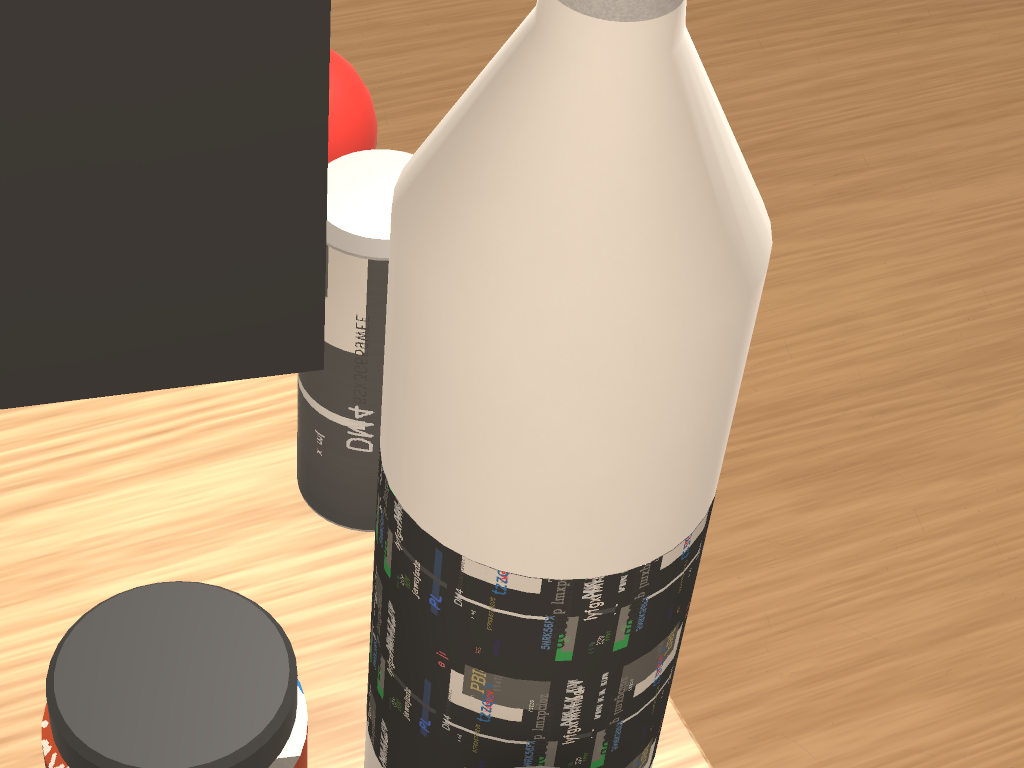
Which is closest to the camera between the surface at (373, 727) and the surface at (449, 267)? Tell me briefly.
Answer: I'd say the surface at (449, 267).
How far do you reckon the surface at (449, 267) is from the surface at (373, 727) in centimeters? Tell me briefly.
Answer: Approximately 19.0 centimetres.
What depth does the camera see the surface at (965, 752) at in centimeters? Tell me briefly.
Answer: Roughly 136.4 centimetres.
